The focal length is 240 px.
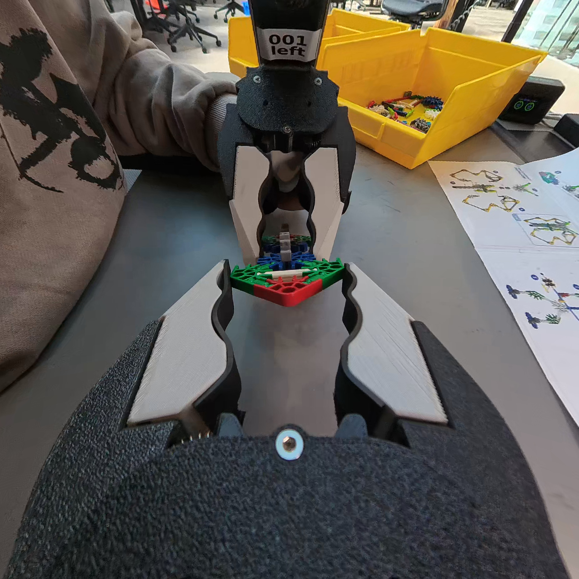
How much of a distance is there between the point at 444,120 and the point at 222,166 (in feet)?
0.99

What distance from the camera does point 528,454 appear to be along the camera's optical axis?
0.524 ft

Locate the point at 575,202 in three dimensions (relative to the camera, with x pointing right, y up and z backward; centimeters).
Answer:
(36.9, 11.2, -31.4)

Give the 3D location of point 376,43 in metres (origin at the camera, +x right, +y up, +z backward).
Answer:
(0.146, 0.410, -0.406)

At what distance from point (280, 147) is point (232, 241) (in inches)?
4.37

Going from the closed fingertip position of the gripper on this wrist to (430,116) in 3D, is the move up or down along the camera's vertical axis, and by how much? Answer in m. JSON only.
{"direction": "up", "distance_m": 0.308}

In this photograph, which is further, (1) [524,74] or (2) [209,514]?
(1) [524,74]

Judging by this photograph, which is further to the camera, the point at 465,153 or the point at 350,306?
the point at 465,153

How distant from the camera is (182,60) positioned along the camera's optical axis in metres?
2.88

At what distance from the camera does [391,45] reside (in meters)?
0.43

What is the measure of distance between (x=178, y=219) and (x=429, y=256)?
0.928 feet

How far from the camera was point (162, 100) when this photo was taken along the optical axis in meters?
0.26

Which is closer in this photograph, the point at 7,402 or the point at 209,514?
the point at 209,514

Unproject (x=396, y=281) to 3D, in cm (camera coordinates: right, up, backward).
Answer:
(10.6, 0.8, -23.9)

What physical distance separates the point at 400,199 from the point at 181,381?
1.107ft

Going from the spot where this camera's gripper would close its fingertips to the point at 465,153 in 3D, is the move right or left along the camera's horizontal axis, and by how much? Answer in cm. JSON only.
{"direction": "right", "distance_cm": 28.5}

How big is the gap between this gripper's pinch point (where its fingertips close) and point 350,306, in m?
0.06

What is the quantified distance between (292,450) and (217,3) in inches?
265.60

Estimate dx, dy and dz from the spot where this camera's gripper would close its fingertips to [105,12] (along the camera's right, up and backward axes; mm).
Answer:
(-172, 245, -75)

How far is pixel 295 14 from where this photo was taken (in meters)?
0.13

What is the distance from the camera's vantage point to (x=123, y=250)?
25.1 centimetres

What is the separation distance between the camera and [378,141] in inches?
14.23

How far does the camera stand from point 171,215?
28.5cm

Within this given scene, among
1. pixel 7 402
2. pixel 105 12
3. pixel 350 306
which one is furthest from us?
pixel 105 12

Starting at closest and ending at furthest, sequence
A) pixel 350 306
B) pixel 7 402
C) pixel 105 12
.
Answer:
1. pixel 350 306
2. pixel 7 402
3. pixel 105 12

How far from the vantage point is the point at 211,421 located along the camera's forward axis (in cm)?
6.8

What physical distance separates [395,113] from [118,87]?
17.31 inches
